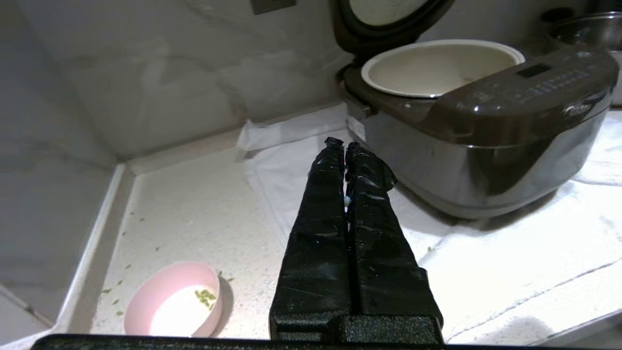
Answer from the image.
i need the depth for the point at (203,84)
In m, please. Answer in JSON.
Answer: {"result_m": 0.677}
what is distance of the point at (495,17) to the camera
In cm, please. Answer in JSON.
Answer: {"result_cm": 77.5}
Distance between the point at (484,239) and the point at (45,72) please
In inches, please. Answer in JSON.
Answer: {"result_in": 29.2}
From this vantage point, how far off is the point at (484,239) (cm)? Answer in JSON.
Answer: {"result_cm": 42.0}
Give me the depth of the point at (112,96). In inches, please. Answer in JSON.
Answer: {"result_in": 25.2}
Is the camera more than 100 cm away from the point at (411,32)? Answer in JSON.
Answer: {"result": false}
